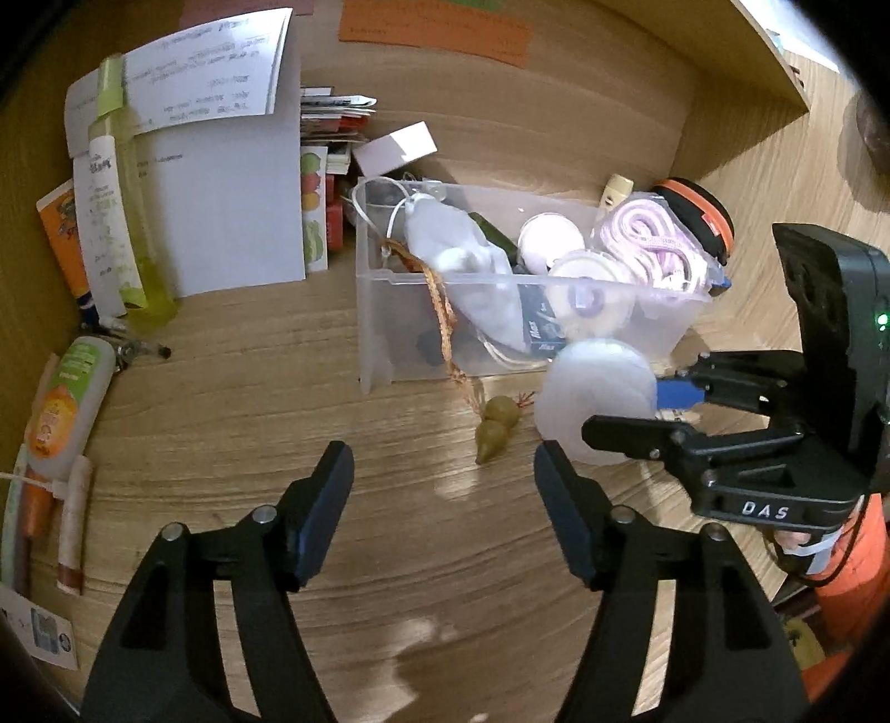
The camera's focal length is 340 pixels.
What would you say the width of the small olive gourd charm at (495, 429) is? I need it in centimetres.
1.8 centimetres
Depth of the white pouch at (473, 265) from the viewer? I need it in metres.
0.155 metres
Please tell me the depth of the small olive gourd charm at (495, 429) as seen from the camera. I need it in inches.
6.7 inches
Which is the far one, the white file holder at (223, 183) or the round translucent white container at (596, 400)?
the white file holder
